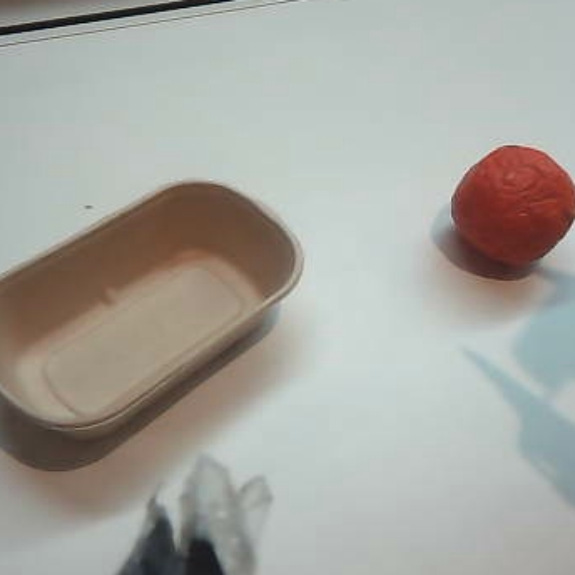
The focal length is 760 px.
Measured side to side, is the orange located at (515, 204) larger than 6.7 inches? True or false? False.
How far from the camera would you say the orange located at (515, 204) is? (Unit: inches) 18.1 inches.
From the orange located at (515, 204), how far is the lunchbox located at (134, 306)? (Unit: inches) 9.5 inches.
